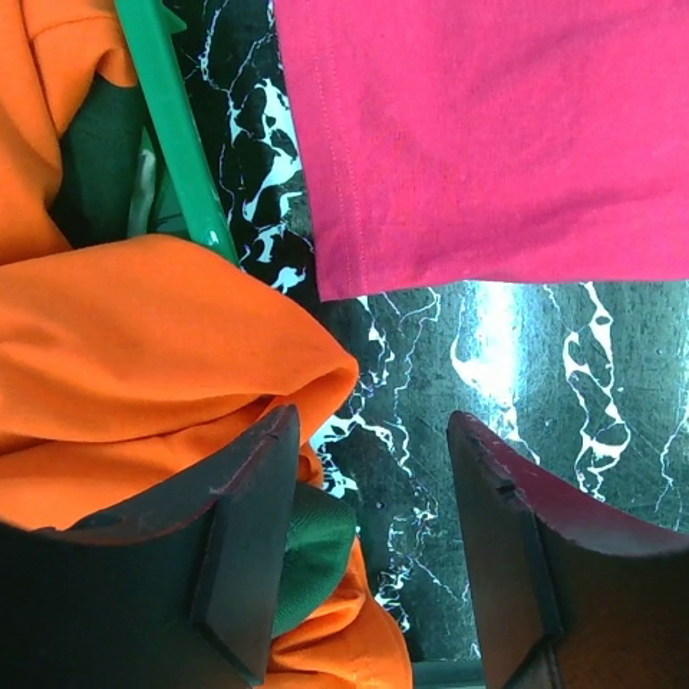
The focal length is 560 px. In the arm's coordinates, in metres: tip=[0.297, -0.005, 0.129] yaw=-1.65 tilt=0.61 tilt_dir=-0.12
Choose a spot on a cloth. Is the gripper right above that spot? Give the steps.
Cloth: pixel (514, 139)
Spot straight below the gripper: (368, 325)
Gap right in the image ≈ 0.062 m
Gap up in the image ≈ 0.083 m
Image right, in the arm's axes = (cos(yaw), sin(yaw)) = (cos(-1.65), sin(-1.65)) = (-0.079, -0.997)
Image up, in the arm's axes = (-sin(yaw), cos(yaw)) = (0.997, -0.079)
Move = gap right × image right + gap up × image up = 0.062 × (-0.079, -0.997) + 0.083 × (0.997, -0.079) = (0.078, -0.068) m
New position = tip + move = (0.297, -0.005) + (0.078, -0.068) = (0.375, -0.073) m
Distance to move = √(0.078² + (-0.068)²) = 0.103 m
Lined up (within 0.02 m)? 0.103 ≥ 0.02, so no
